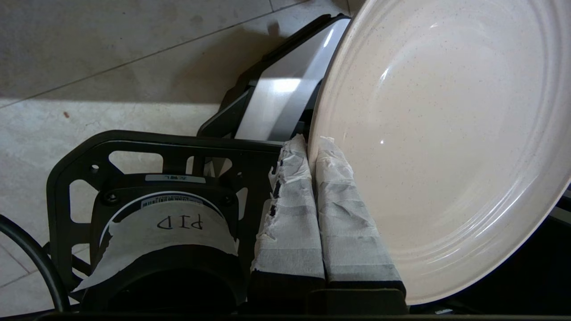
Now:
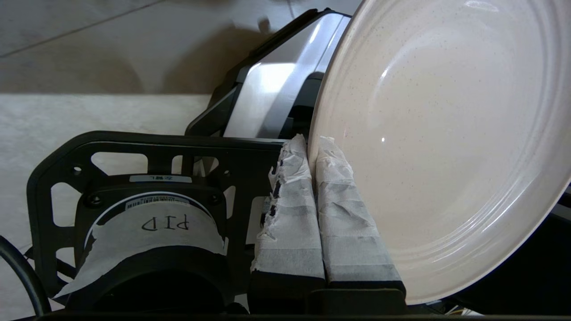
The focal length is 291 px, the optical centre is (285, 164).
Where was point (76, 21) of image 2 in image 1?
[173, 39]
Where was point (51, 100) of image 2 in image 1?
[144, 108]
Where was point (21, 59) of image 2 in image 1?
[125, 72]
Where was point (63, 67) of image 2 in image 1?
[157, 79]
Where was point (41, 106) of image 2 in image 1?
[135, 113]
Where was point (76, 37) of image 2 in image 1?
[171, 53]
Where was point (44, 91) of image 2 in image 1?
[140, 100]
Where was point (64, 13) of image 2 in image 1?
[164, 33]
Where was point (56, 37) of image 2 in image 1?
[155, 53]
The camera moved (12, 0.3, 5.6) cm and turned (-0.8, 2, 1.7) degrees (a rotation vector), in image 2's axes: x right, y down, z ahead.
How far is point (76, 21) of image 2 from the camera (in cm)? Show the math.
In image 1: (173, 39)
Lens distortion: small
Without the rotation = (173, 39) rotated by (0.8, -2, -1.7) degrees = (157, 36)
Shift in x = 157 - 76 = 81 px
Pixels from centre = 157 - 285 = -128 px
Depth = (focal length * move right - pixels from centre * move ahead) / shift = (291 * 12 - (-128) * 5.6) / 81 = (3492 - (-716.8)) / 81 = 4208.8 / 81 = 52.0 cm
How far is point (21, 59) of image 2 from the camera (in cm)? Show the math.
In image 1: (125, 72)
Lens distortion: small
Without the rotation = (125, 72) rotated by (0.8, -2, -1.7) degrees = (108, 71)
Shift in x = 108 - 21 = 87 px
Pixels from centre = 108 - 285 = -177 px
Depth = (focal length * move right - pixels from centre * move ahead) / shift = (291 * 12 - (-177) * 5.6) / 87 = (3492 - (-991.2)) / 87 = 4483.2 / 87 = 51.5 cm
